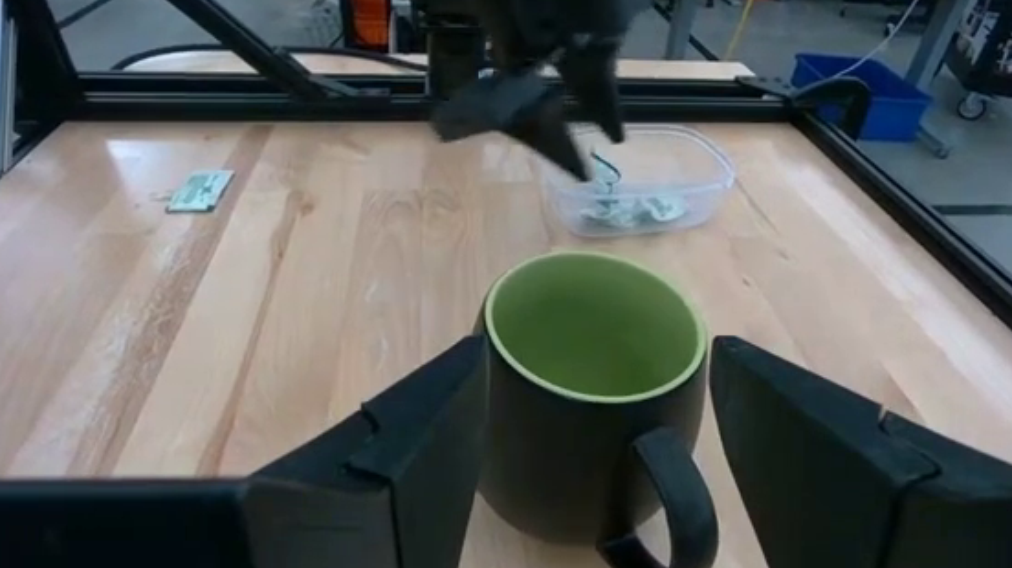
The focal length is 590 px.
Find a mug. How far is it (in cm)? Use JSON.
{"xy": [596, 356], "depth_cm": 27.0}
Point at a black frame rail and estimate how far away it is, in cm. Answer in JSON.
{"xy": [274, 96], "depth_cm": 55.8}
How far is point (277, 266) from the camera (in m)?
0.40
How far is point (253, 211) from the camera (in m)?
0.44
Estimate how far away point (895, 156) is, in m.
2.84
